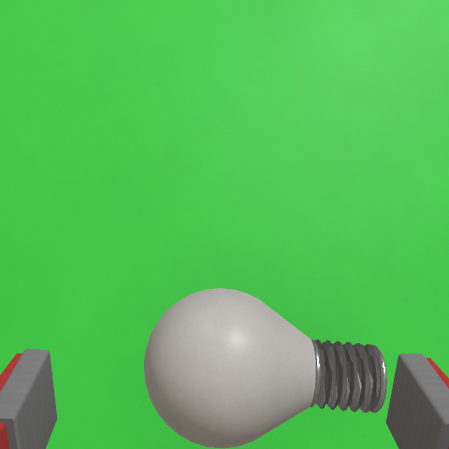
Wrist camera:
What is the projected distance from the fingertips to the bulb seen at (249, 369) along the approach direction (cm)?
3.2 cm.

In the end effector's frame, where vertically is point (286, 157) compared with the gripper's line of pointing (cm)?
3.1 cm up.

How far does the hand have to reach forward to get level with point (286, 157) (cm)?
13.4 cm.

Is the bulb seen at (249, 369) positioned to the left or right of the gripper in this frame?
Right.

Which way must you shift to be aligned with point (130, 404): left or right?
Left.

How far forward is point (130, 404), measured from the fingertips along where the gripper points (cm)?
6.9 cm.

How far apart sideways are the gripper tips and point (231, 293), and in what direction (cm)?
0.6 cm right.

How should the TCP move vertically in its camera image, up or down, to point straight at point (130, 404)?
Down.

